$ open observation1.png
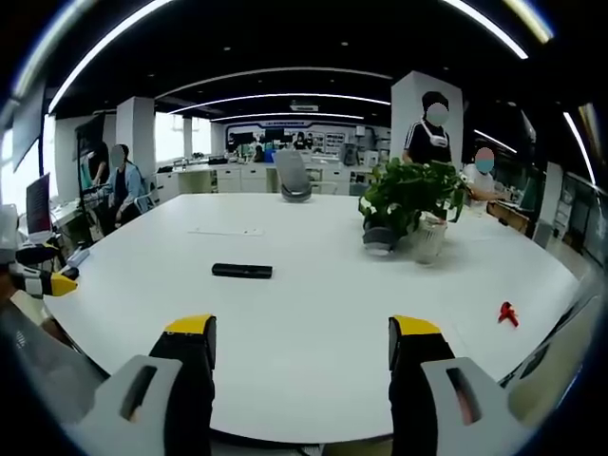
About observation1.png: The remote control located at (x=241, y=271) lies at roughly 18.0 inches from the camera.
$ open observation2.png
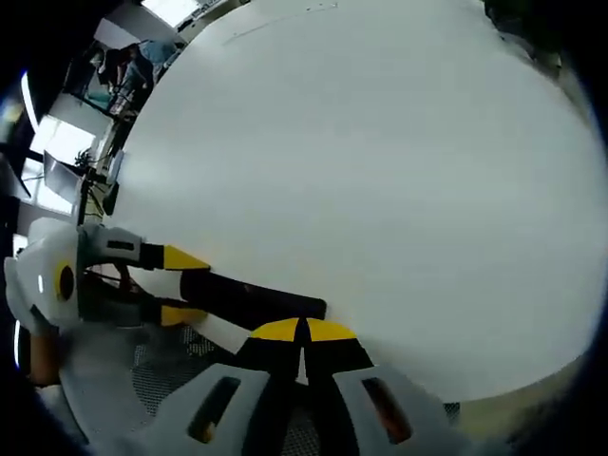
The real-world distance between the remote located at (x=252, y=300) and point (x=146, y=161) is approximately 14.9 inches.
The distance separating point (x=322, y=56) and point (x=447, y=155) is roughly 7.5 inches.
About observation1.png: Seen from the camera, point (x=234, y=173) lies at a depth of 109.1 inches.
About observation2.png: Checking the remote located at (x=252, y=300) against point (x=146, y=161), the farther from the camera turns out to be point (x=146, y=161).
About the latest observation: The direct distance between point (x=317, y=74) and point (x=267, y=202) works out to 6.2 inches.
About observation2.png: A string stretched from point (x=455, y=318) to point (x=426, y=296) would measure 1.2 inches.
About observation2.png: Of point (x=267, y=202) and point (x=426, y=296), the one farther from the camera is point (x=267, y=202).
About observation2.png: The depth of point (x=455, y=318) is 3.8 inches.
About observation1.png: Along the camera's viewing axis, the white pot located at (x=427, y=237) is 18.7 inches out.
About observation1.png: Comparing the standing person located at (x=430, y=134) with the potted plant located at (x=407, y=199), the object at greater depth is the standing person.
